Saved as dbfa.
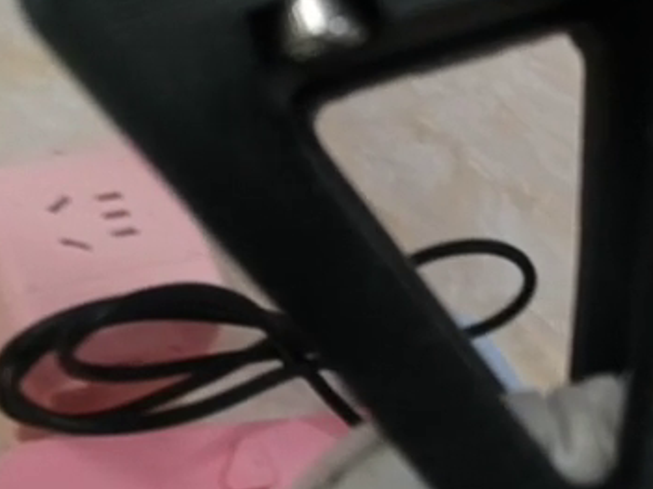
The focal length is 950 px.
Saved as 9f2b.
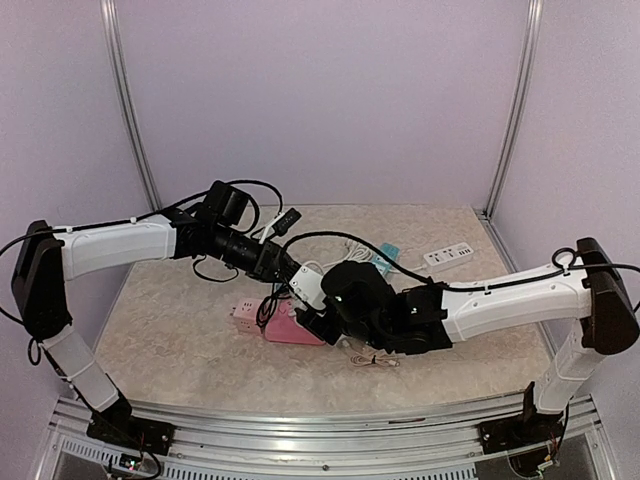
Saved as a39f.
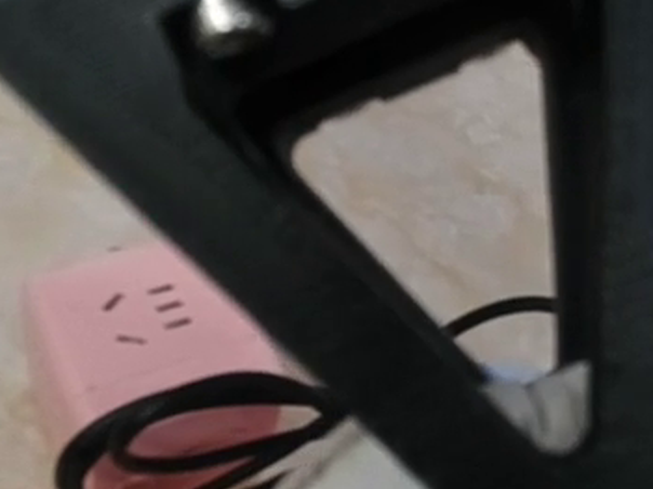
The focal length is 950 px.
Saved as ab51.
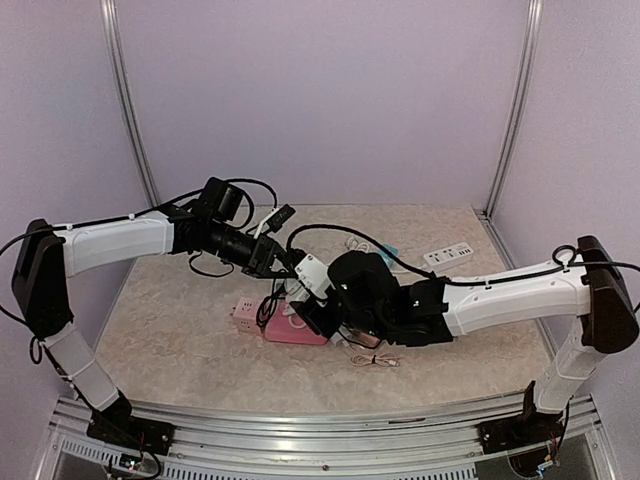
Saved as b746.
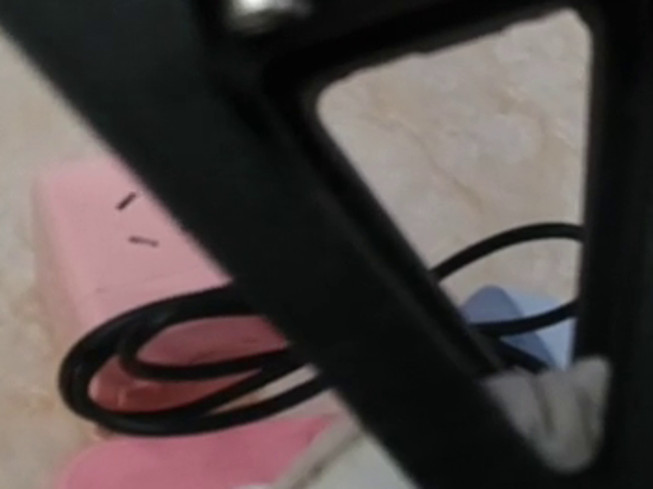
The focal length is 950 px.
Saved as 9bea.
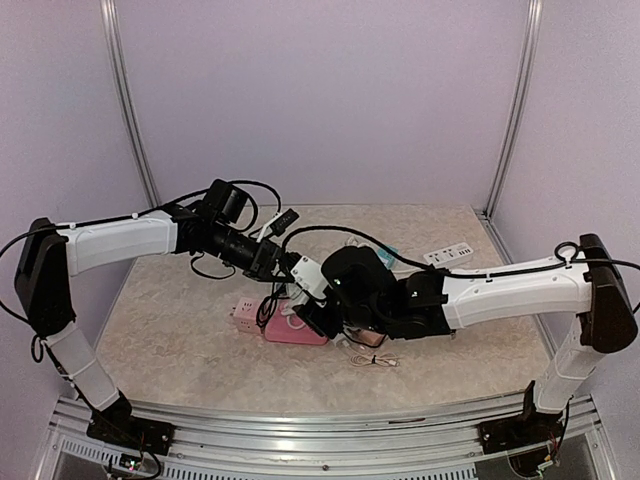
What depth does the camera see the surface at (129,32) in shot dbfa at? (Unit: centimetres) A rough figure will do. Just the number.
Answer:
7
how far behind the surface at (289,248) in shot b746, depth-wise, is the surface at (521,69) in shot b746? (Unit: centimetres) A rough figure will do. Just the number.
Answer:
34
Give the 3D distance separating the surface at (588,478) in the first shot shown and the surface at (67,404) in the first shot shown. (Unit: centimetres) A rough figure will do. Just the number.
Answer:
17
